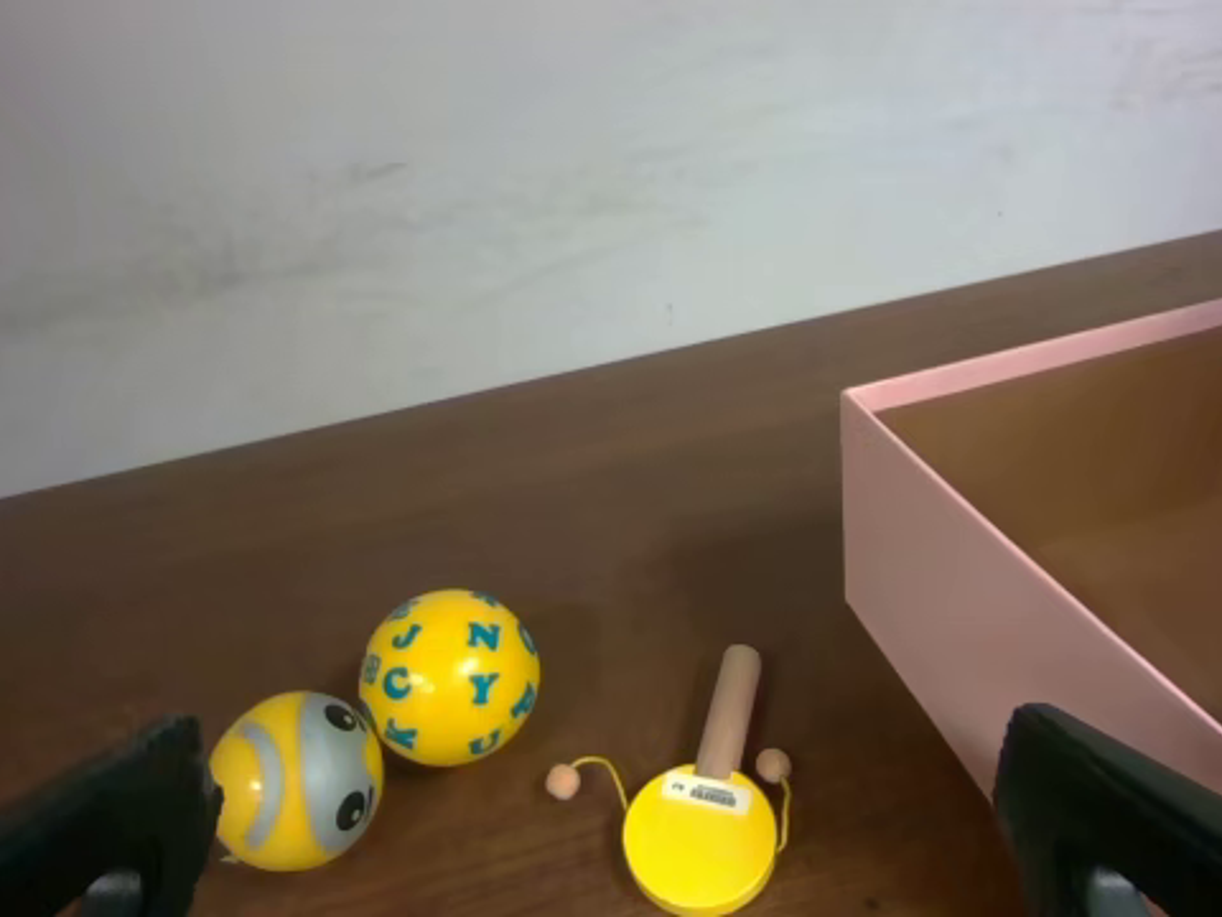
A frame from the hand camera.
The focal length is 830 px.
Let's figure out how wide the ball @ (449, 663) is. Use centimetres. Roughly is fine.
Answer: roughly 6 cm
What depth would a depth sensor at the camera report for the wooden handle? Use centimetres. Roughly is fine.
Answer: Approximately 31 cm.
